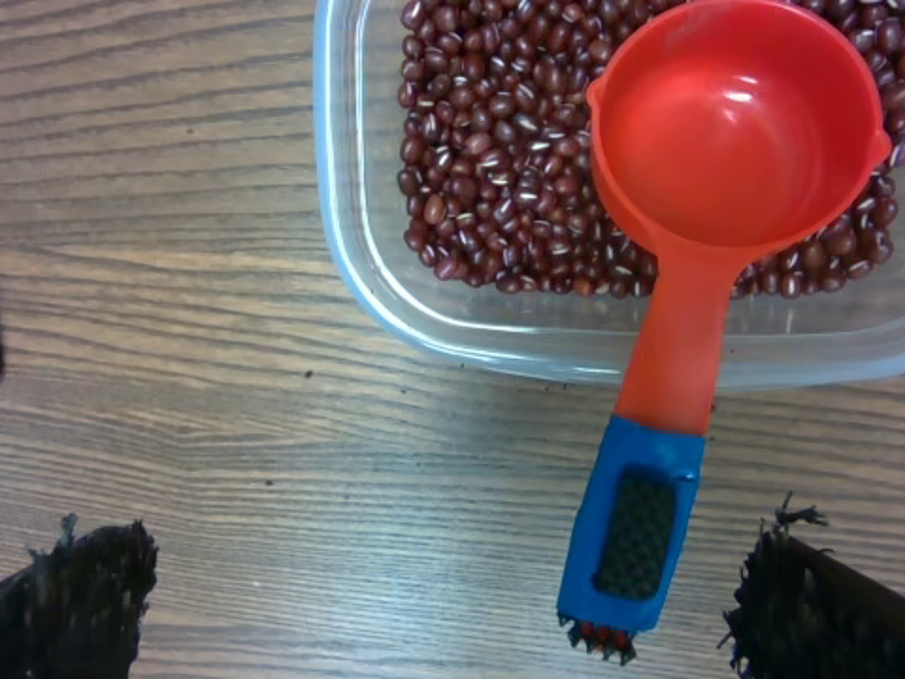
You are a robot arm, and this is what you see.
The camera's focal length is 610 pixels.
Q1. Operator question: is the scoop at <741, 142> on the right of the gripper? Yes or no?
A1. yes

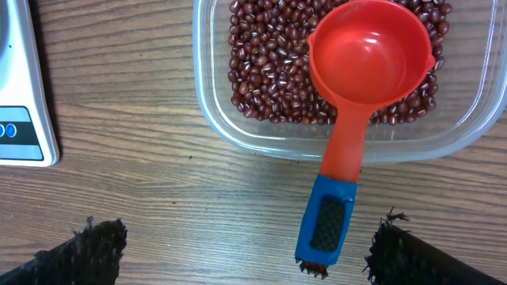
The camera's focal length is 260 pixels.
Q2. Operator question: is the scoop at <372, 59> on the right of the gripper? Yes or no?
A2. yes

